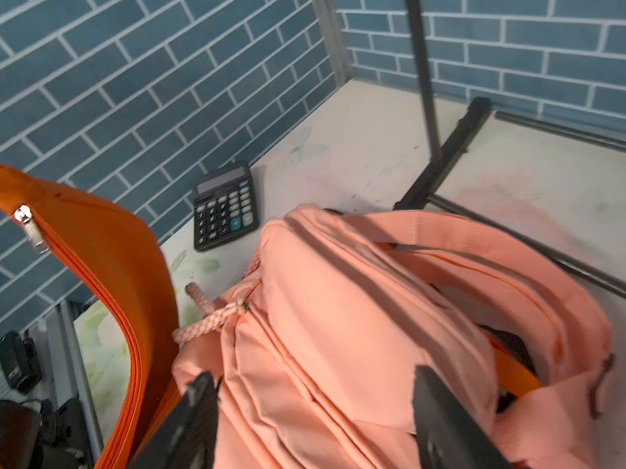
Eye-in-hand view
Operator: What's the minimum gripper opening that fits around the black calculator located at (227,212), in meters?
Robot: 0.117 meters or so.
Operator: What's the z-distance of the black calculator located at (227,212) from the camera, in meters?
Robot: The camera is 0.601 meters from the black calculator located at (227,212).
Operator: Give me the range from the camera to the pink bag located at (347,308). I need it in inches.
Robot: About 10.7 inches from the camera.
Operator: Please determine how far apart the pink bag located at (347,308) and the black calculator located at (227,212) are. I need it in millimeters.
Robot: Looks like 372 millimeters.
